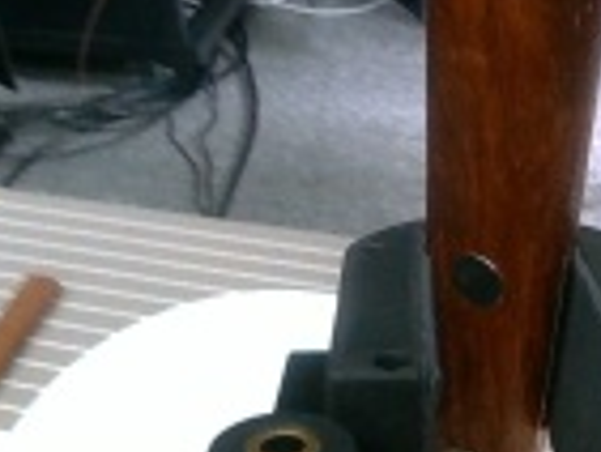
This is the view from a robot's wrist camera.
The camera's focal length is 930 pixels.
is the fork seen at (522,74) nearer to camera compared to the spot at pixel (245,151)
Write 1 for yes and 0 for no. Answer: 1
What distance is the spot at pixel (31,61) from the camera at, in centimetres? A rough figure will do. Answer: 177cm.
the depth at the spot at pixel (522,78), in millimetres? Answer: 74mm.
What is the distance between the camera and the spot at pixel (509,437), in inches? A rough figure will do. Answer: 4in.
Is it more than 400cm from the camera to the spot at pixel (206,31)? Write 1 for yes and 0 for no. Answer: 0
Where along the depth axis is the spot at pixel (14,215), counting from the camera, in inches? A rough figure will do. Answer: 20in.
